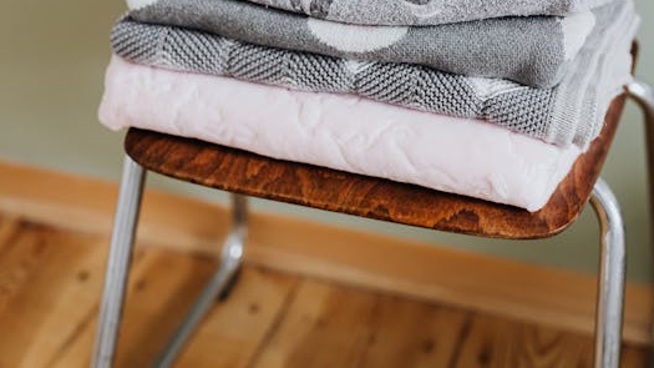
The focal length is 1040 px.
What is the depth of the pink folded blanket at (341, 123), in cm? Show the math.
Edges: (105, 86), (563, 178)
Physical span ≈ 31.8 cm
Apparent span = √((563 − 105)² + (178 − 86)²) = 467 px
Distance = focal length × physical span ÷ apparent span = 1040 × 31.8 ÷ 467 = 70.8 cm
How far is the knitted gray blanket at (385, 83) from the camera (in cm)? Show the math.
Edges: (111, 47), (637, 30)
Physical span ≈ 35.4 cm
Apparent span = √((637 − 111)² + (47 − 30)²) = 526 px
Distance = focal length × physical span ÷ apparent span = 1040 × 35.4 ÷ 526 = 70.0 cm
